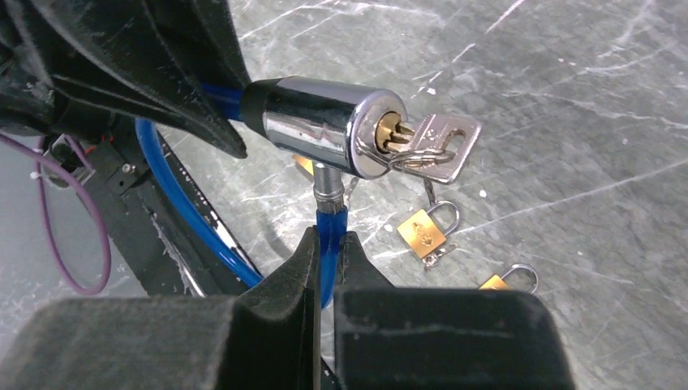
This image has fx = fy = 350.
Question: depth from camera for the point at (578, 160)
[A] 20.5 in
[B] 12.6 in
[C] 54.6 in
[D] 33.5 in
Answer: B

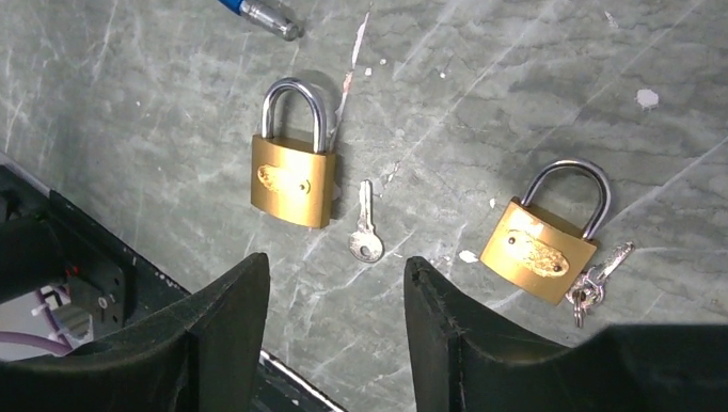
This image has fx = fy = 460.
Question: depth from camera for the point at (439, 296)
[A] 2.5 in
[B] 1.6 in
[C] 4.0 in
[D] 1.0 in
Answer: C

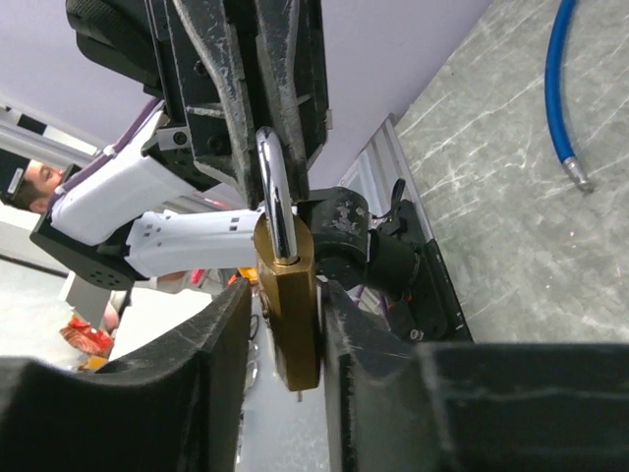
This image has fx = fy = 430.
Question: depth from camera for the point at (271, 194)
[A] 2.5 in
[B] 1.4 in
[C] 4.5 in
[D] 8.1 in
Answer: C

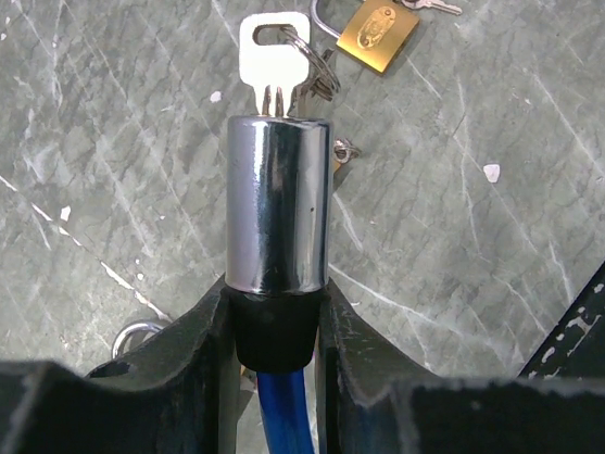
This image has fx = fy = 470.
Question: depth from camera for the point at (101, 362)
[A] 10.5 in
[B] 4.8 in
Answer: A

